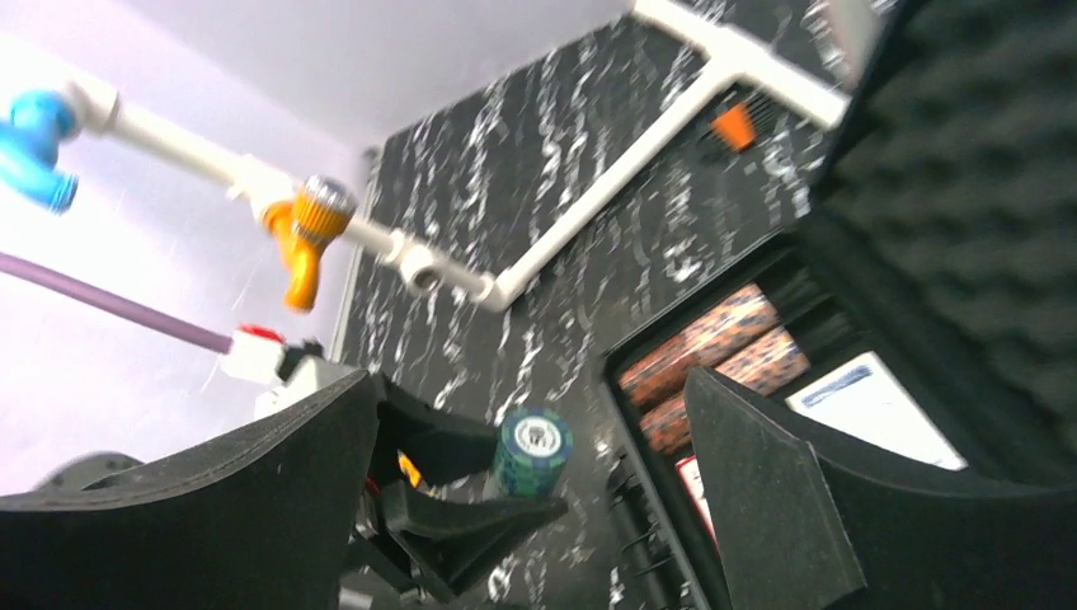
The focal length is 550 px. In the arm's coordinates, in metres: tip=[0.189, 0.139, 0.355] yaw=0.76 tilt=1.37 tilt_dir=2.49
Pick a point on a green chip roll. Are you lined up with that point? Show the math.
Green chip roll: at (532, 454)
Going straight down, the gripper lands at: (834, 495)
Error right in the picture ≈ -0.097 m
Error up in the picture ≈ 0.010 m
Picture right, in the arm's axes = (cos(yaw), sin(yaw)) = (cos(0.76), sin(0.76)) = (0.725, 0.689)
Picture up, in the arm's axes = (-sin(yaw), cos(yaw)) = (-0.689, 0.725)
Move = error right · picture right + error up · picture up = -0.097 · (0.725, 0.689) + 0.010 · (-0.689, 0.725) = (-0.077, -0.060) m
Goal = tip + move = (0.189, 0.139) + (-0.077, -0.060) = (0.112, 0.079) m
Distance to move = √((-0.077)² + (-0.060)²) = 0.098 m
Lined up (within 0.02 m)? 0.098 ≥ 0.02, so no
